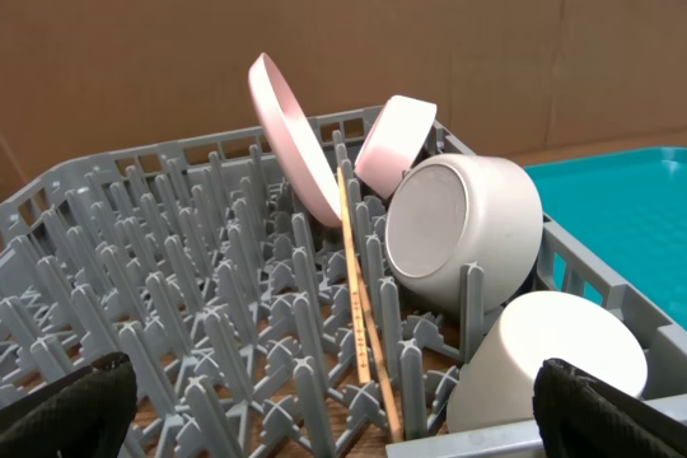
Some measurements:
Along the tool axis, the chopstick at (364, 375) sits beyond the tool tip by 12.3 centimeters.
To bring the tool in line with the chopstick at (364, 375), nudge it right.
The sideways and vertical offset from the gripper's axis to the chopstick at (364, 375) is 1.9 centimeters to the right and 12.6 centimeters down.
